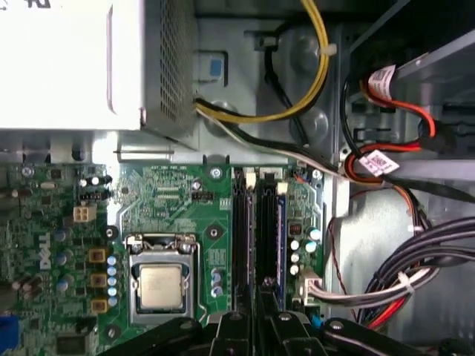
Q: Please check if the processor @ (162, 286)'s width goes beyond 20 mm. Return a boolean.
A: True
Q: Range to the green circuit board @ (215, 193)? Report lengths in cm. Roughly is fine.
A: 21 cm.
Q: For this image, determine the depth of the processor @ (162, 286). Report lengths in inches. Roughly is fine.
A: 8 in.
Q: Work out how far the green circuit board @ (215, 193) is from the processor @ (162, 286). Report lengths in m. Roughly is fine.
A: 0.08 m.
